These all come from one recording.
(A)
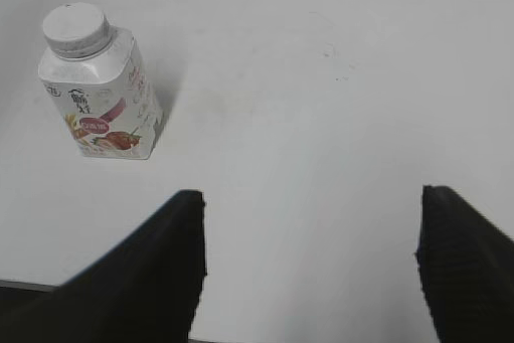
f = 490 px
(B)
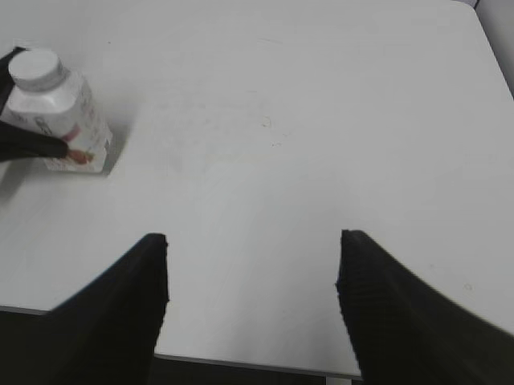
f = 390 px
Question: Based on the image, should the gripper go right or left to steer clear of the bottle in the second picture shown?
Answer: Right.

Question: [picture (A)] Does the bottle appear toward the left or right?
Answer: Left.

